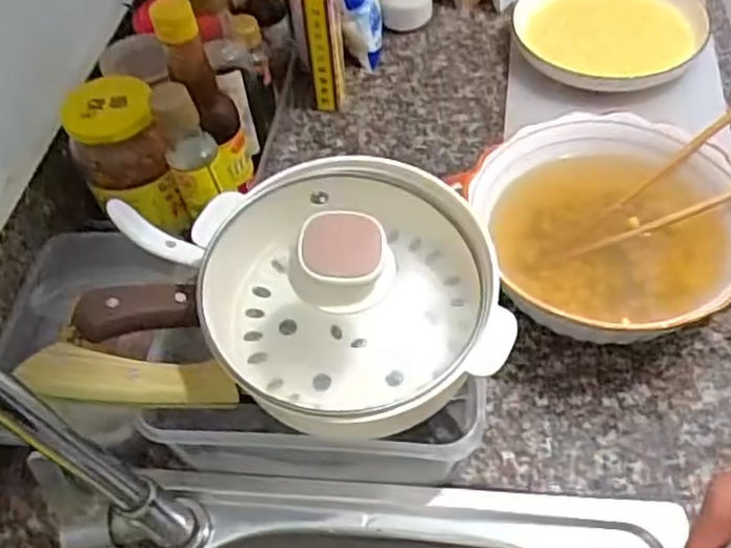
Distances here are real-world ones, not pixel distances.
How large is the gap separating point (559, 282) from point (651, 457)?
0.436ft

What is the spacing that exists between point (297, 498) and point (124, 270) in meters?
0.221

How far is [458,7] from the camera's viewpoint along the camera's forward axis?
785 millimetres

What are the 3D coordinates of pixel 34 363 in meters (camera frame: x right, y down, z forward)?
(-0.187, 0.051, 0.410)

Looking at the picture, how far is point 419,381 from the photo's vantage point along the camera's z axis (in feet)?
1.421

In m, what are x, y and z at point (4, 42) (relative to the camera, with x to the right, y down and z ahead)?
(-0.365, -0.234, 0.750)

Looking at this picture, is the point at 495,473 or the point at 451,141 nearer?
the point at 495,473

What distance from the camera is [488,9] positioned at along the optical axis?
789 millimetres

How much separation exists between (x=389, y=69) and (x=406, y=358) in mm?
383

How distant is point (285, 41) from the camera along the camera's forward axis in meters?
0.692

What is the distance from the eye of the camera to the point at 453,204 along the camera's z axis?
42.4cm

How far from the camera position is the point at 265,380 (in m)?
0.440

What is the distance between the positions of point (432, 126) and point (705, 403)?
1.126 ft

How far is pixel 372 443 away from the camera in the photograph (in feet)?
1.337

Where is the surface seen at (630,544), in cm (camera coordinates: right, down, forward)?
(16.0, 16.3, 42.0)

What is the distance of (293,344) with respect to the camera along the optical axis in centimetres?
45.8

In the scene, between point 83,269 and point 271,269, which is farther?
point 83,269

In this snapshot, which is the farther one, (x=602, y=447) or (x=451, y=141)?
(x=451, y=141)

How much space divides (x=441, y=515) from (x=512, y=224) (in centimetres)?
21.3

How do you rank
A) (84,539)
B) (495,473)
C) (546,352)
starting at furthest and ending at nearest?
1. (546,352)
2. (495,473)
3. (84,539)

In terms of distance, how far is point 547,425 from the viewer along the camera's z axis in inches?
18.81

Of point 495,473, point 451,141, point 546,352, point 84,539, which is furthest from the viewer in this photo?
point 451,141

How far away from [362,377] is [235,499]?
0.118m
